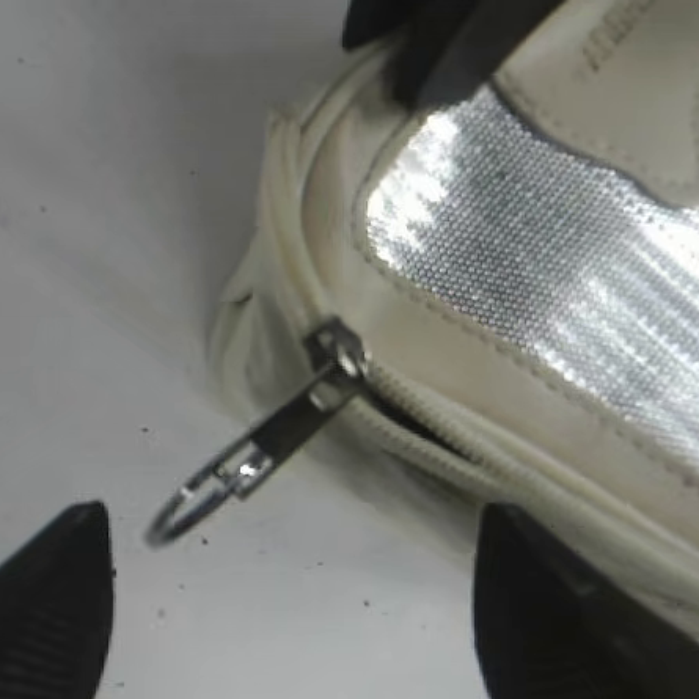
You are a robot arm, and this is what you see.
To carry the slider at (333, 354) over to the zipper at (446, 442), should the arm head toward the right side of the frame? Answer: yes
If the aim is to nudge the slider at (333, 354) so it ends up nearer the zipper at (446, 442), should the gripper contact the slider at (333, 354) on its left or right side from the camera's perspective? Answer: left
